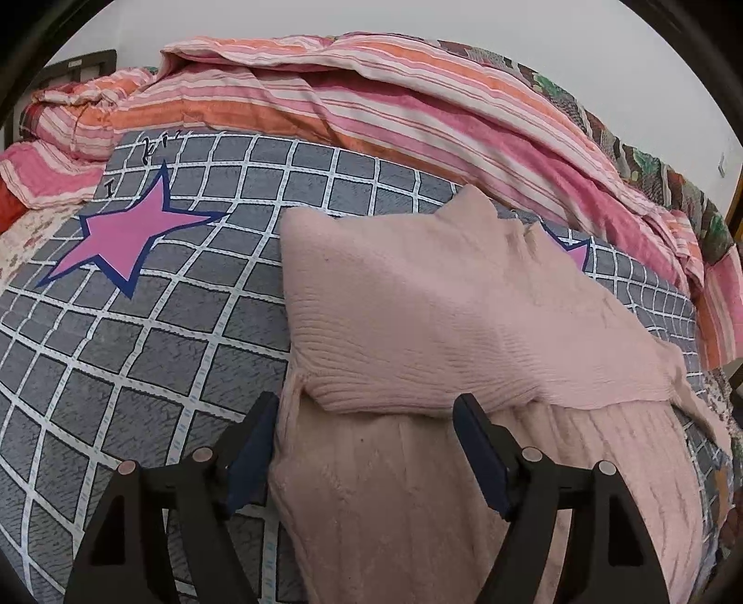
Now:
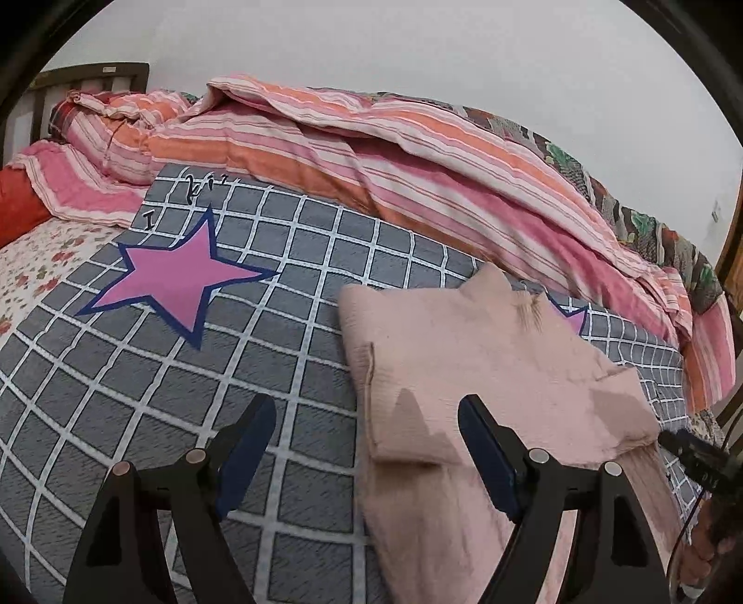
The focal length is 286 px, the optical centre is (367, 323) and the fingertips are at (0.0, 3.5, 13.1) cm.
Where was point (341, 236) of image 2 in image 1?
[296, 168]
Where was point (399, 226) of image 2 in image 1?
[363, 153]
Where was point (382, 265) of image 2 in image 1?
[344, 194]
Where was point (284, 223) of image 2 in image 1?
[235, 163]
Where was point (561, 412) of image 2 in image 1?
[564, 356]
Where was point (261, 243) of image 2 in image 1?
[213, 188]
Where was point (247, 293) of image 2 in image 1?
[190, 237]
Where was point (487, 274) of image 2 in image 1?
[468, 196]
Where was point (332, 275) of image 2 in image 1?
[286, 209]
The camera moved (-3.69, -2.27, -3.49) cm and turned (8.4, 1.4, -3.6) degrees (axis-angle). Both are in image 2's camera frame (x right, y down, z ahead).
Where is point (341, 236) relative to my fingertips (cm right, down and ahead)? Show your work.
Match in image 1: (296, 168)
Lens distortion: too large to triangulate
Depth: about 28.4 cm
Right of the camera: about -2.7 cm
Down from the camera: about -9.0 cm
From the fingertips = (right, down, depth) - fingertips = (-2.7, -9.0, 28.4) - (0.0, 3.5, 13.1) = (-2.7, -12.5, 15.3) cm
Between the fingers? no
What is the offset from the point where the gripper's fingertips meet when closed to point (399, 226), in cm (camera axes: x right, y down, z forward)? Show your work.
Match in image 1: (363, 153)
Lens distortion: noticeable, but triangulation still works here
Without the rotation = (363, 153) rotated by (-8.4, -1.4, 3.6) degrees = (365, 205)
Disparity in x = 365 - 399 = -34 px
Pixels from centre = 365 - 367 = -2 px
Depth = (focal length * move right - pixels from centre * move ahead) / disparity = (286 * (-3.69) - (-2) * (-3.49)) / (-34) = (-1055.34 - 6.98) / (-34) = -1062.32 / (-34) = 31.2 cm
Right of the camera: about 3.7 cm
Down from the camera: about -11.1 cm
From the fingertips = (right, down, depth) - fingertips = (3.7, -11.1, 31.2) - (0.0, 3.5, 13.1) = (3.7, -14.6, 18.1) cm
Between the fingers? no
